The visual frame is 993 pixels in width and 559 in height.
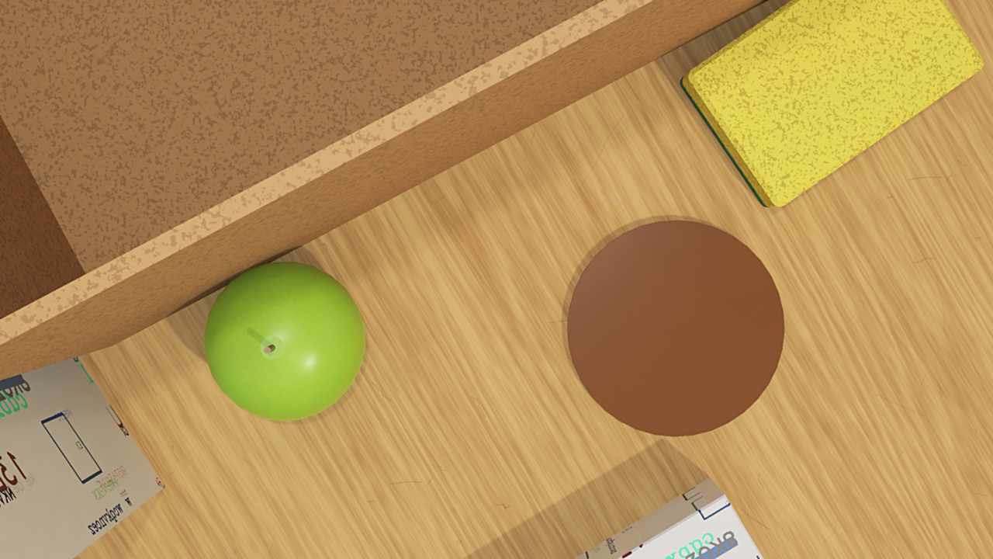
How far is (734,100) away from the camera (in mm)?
502

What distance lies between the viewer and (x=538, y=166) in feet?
1.735

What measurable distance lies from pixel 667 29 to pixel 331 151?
0.150 m

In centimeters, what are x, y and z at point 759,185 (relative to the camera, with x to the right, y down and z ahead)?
(10.6, -3.8, 50.9)

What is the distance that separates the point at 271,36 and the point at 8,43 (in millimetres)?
109

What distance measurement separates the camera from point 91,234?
52.7 centimetres

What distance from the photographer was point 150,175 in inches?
20.72

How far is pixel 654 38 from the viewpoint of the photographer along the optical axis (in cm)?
41.9

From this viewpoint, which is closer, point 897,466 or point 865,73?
point 865,73

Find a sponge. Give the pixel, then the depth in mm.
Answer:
[825,85], 501 mm

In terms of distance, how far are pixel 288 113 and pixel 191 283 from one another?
0.400 feet

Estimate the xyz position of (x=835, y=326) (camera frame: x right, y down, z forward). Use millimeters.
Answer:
(143, 20, 532)

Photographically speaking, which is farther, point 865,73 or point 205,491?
point 205,491

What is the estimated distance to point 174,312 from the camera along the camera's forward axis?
526 mm

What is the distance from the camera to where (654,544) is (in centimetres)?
49.9

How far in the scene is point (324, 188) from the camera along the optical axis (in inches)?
13.55

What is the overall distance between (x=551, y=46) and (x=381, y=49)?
0.228 metres
